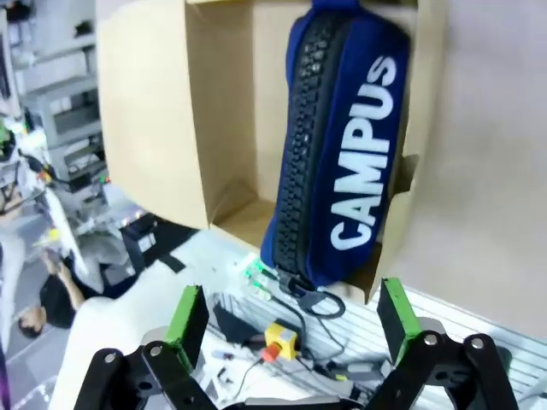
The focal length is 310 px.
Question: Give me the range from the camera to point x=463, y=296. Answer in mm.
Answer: 273 mm

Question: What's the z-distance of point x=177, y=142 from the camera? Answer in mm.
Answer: 285 mm

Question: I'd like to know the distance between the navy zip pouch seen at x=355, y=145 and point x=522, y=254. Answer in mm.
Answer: 197 mm

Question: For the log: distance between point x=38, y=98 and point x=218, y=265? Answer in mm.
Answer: 1633 mm

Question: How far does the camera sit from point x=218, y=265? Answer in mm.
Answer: 553 mm

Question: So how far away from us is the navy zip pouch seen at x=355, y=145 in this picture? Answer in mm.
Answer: 176 mm

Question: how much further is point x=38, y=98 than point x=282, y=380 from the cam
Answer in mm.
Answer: 619 mm

